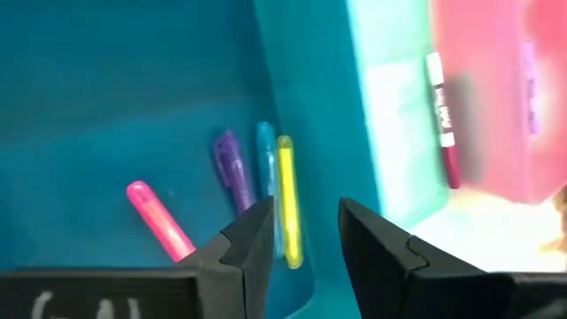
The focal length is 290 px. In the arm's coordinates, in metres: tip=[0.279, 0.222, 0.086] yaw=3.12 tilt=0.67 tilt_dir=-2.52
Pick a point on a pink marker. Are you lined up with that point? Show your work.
Pink marker: pixel (159, 221)
Going straight down, the gripper lands at: (236, 198)
Gap right in the image ≈ -0.044 m
Gap up in the image ≈ -0.009 m
Image right, in the arm's axes = (cos(yaw), sin(yaw)) = (cos(3.12), sin(3.12)) = (-1.000, 0.022)
Image up, in the arm's axes = (-sin(yaw), cos(yaw)) = (-0.022, -1.000)
Move = gap right × image right + gap up × image up = -0.044 × (-1.000, 0.022) + (-0.009) × (-0.022, -1.000) = (0.044, 0.008) m
Goal = tip + move = (0.279, 0.222) + (0.044, 0.008) = (0.323, 0.230) m
Length of the move = √(0.044² + 0.008²) = 0.045 m
Lined up (within 0.02 m)? 0.045 ≥ 0.02, so no
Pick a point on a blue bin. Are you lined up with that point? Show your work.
Blue bin: pixel (133, 105)
Going straight down, the gripper lands at: (236, 198)
Gap right in the image ≈ -0.056 m
Gap up in the image ≈ 0.050 m
Image right, in the arm's axes = (cos(yaw), sin(yaw)) = (cos(3.12), sin(3.12)) = (-1.000, 0.022)
Image up, in the arm's axes = (-sin(yaw), cos(yaw)) = (-0.022, -1.000)
Move = gap right × image right + gap up × image up = -0.056 × (-1.000, 0.022) + 0.050 × (-0.022, -1.000) = (0.055, -0.051) m
Goal = tip + move = (0.279, 0.222) + (0.055, -0.051) = (0.334, 0.171) m
Length of the move = √(0.055² + (-0.051)²) = 0.075 m
Lined up (within 0.02 m)? 0.075 ≥ 0.02, so no
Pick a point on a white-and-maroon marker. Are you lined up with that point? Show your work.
White-and-maroon marker: pixel (440, 115)
Going straight down, the gripper lands at: (236, 198)
Gap right in the image ≈ 0.204 m
Gap up in the image ≈ 0.068 m
Image right, in the arm's axes = (cos(yaw), sin(yaw)) = (cos(3.12), sin(3.12)) = (-1.000, 0.022)
Image up, in the arm's axes = (-sin(yaw), cos(yaw)) = (-0.022, -1.000)
Move = gap right × image right + gap up × image up = 0.204 × (-1.000, 0.022) + 0.068 × (-0.022, -1.000) = (-0.205, -0.064) m
Goal = tip + move = (0.279, 0.222) + (-0.205, -0.064) = (0.074, 0.158) m
Length of the move = √((-0.205)² + (-0.064)²) = 0.215 m
Lined up (within 0.02 m)? 0.215 ≥ 0.02, so no
